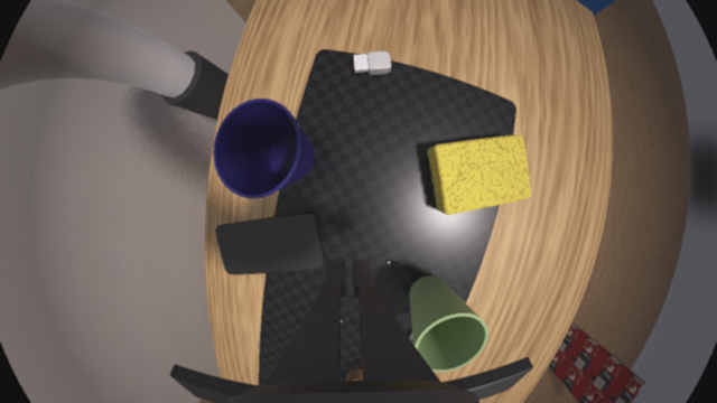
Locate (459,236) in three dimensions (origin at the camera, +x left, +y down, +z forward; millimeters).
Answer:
(-125, 44, 276)

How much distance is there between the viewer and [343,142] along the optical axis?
0.894 ft

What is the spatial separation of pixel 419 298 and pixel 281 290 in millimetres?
179

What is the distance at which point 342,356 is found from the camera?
0.989 feet

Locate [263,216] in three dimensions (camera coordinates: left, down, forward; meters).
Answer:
(0.120, 0.019, 0.287)

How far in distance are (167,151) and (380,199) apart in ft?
1.834

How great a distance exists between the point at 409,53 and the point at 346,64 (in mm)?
81

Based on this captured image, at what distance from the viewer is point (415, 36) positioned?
0.833 feet

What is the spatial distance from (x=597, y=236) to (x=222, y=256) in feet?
1.973

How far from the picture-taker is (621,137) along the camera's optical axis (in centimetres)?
98.2

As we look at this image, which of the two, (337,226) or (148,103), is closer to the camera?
(337,226)

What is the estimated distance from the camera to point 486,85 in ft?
0.837

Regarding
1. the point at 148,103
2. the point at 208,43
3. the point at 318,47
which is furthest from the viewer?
the point at 208,43

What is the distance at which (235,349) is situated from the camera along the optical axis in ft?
1.030

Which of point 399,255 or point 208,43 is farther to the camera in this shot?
point 208,43

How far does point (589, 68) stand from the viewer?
9.19 inches

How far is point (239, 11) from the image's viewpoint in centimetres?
106.2
